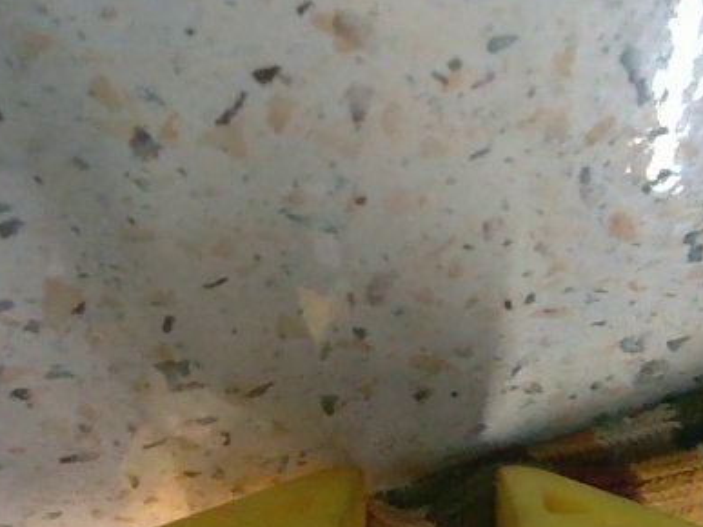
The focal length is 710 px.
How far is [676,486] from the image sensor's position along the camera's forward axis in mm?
93

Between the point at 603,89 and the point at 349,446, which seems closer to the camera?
the point at 603,89

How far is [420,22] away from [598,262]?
0.034 meters

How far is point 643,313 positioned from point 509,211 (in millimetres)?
25

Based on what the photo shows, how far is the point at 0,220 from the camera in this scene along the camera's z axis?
60mm

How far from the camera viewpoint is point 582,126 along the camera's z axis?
0.200 ft

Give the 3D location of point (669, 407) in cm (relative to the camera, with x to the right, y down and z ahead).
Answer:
(4.3, 2.0, 9.2)

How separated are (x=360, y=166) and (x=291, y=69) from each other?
0.011 meters

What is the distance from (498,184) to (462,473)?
0.047 metres

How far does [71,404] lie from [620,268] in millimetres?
60

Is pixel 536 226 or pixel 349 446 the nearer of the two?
pixel 536 226

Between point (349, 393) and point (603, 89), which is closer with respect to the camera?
point (603, 89)

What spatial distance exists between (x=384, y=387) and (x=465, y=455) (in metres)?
0.020

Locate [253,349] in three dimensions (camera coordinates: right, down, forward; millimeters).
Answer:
(-10, 9, 75)

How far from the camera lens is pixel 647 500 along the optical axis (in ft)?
0.305

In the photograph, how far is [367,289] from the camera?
0.234ft

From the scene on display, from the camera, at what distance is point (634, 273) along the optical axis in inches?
2.94

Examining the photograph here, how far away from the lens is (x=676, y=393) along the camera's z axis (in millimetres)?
92

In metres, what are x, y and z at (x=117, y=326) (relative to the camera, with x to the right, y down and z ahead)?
(-0.022, 0.006, 0.070)

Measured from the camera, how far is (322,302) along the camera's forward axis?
7.2 cm

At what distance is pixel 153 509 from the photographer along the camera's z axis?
0.303 feet
